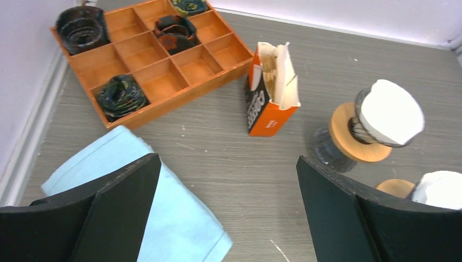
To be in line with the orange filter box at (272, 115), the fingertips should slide 75 mm to the right.
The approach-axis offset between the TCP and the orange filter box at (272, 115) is 206 mm.
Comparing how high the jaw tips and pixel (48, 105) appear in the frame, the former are lower.
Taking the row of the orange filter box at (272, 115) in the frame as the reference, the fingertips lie below it.
